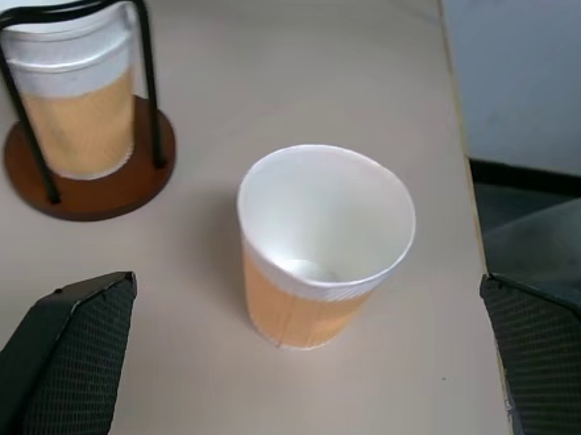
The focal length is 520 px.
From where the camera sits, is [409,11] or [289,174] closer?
[289,174]

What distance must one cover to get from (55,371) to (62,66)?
194 mm

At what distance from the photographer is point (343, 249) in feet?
0.862

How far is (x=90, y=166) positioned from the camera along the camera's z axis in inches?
11.11

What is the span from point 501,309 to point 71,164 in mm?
242

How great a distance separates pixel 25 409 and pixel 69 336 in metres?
0.013

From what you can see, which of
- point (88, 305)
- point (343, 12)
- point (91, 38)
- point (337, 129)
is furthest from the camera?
point (343, 12)

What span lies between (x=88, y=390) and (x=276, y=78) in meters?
0.327

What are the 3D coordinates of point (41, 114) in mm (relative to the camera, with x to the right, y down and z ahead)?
(-120, -50, 245)

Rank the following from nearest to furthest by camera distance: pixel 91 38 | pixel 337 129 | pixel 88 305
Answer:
pixel 88 305, pixel 91 38, pixel 337 129

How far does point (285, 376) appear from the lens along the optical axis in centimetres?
24.9

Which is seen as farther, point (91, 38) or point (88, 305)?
point (91, 38)

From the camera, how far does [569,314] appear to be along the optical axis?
0.258ft

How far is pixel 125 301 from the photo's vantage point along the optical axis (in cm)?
9.6

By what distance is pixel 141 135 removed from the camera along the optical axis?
12.44 inches

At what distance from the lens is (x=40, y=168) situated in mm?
260

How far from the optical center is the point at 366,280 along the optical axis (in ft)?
0.624

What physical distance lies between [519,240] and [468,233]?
0.253 metres

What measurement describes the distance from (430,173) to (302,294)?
0.178 meters

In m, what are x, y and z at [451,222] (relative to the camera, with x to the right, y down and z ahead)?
(0.097, 0.003, 0.323)

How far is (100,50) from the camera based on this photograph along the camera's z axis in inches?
9.11

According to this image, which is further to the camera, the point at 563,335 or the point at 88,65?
the point at 88,65

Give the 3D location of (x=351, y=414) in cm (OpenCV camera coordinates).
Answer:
(2.9, 9.4, 24.4)
